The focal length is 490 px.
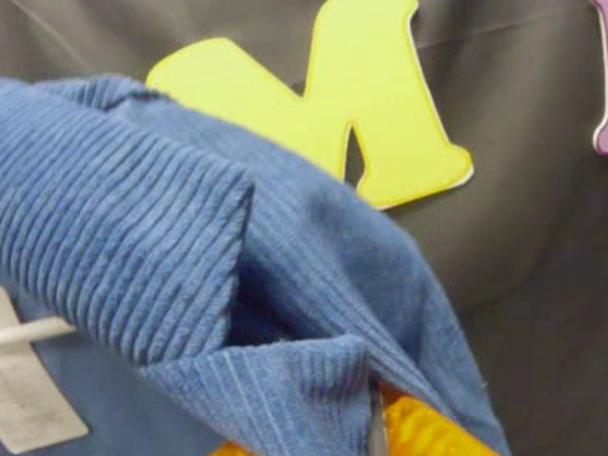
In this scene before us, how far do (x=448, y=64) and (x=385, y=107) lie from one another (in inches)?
3.95

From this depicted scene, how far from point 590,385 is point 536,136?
46.8 cm

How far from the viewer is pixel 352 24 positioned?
19.76 inches

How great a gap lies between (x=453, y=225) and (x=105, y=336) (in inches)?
19.79

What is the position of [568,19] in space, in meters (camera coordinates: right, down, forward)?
(0.335, -0.300, 0.485)

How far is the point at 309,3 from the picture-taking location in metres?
0.509

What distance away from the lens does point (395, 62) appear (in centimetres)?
50.7

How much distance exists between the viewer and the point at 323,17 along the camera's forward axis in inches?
19.87

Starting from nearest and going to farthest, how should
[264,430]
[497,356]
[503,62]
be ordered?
1. [264,430]
2. [503,62]
3. [497,356]

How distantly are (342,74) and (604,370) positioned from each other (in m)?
0.642

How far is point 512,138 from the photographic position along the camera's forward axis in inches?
20.65

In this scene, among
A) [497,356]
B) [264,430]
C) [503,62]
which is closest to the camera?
[264,430]

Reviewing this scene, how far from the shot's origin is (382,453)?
0.093 metres

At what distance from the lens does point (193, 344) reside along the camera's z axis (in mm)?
100

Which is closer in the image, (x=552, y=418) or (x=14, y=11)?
(x=14, y=11)

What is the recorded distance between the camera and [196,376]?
98mm

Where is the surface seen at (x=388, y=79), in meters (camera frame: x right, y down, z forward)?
(0.094, -0.192, 0.512)

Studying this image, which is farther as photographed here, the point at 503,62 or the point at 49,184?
the point at 503,62

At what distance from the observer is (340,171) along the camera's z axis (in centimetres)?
53.9

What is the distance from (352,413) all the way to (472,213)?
48.5 centimetres

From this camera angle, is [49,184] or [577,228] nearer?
[49,184]

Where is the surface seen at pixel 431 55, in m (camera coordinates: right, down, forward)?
(0.147, -0.229, 0.509)

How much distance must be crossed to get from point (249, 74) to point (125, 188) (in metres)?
0.460
